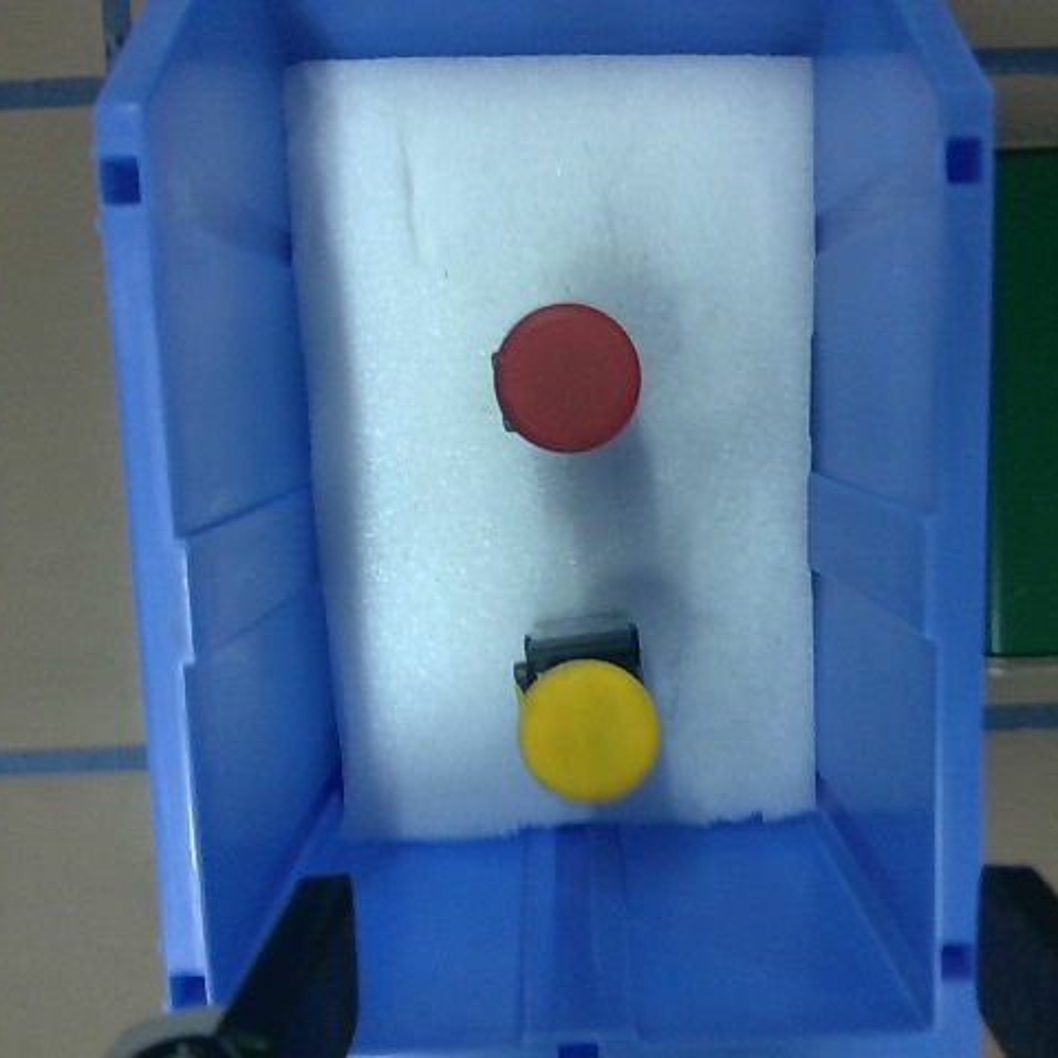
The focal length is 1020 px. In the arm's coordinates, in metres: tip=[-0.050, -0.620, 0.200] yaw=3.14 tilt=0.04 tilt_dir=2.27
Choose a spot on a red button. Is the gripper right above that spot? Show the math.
Red button: at (565, 364)
Spot straight below the gripper: (610, 667)
Gap right in the picture ≈ -0.012 m
Gap up in the picture ≈ 0.086 m
Picture right, in the arm's axes = (cos(yaw), sin(yaw)) = (cos(3.14), sin(3.14)) = (-1.000, 0.002)
Picture up, in the arm's axes = (-sin(yaw), cos(yaw)) = (-0.002, -1.000)
Move = gap right × picture right + gap up × picture up = -0.012 × (-1.000, 0.002) + 0.086 × (-0.002, -1.000) = (0.012, -0.086) m
New position = tip + move = (-0.050, -0.620) + (0.012, -0.086) = (-0.038, -0.706) m
Length of the move = √(0.012² + (-0.086)²) = 0.087 m
Lined up (within 0.02 m)? 0.087 ≥ 0.02, so no
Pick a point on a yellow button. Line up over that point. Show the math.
Yellow button: at (589, 732)
Spot straight below the gripper: (610, 667)
Gap right in the picture ≈ -0.006 m
Gap up in the picture ≈ -0.018 m
Picture right, in the arm's axes = (cos(yaw), sin(yaw)) = (cos(3.14), sin(3.14)) = (-1.000, 0.002)
Picture up, in the arm's axes = (-sin(yaw), cos(yaw)) = (-0.002, -1.000)
Move = gap right × picture right + gap up × picture up = -0.006 × (-1.000, 0.002) + (-0.018) × (-0.002, -1.000) = (0.006, 0.018) m
New position = tip + move = (-0.050, -0.620) + (0.006, 0.018) = (-0.044, -0.602) m
Length of the move = √(0.006² + 0.018²) = 0.019 m
Lined up already (within 0.02 m)? 0.019 < 0.02, so yes
